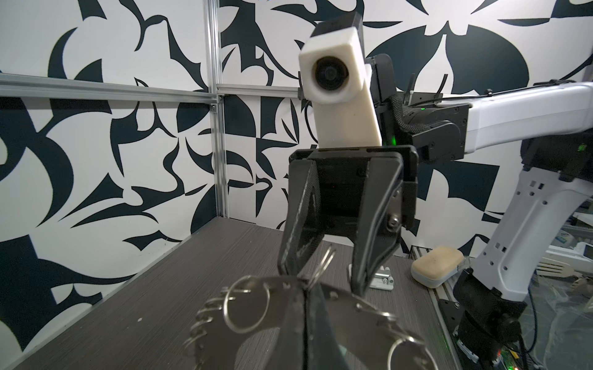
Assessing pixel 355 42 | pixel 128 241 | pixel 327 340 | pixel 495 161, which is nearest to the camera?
pixel 327 340

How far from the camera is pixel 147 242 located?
56.7cm

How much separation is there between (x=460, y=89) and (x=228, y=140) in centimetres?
74.0

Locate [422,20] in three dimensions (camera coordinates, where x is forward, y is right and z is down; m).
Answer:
(0.533, 0.306, -0.377)

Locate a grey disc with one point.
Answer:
[256, 320]

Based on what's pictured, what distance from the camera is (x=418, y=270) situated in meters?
0.547

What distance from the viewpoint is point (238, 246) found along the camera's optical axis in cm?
64.8

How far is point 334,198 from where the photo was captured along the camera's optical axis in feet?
0.555

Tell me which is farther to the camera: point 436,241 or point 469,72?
point 436,241

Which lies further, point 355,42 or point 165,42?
point 165,42

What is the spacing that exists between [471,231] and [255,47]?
0.871 m

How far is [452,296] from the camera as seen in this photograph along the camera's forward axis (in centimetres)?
51.7

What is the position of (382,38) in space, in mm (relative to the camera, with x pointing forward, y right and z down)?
(564, 215, -354)

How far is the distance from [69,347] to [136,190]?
0.971 feet

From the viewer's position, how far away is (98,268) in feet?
1.511

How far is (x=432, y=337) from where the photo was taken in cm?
41.8

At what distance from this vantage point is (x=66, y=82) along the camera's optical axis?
1.156ft

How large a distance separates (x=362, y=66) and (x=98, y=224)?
610 millimetres
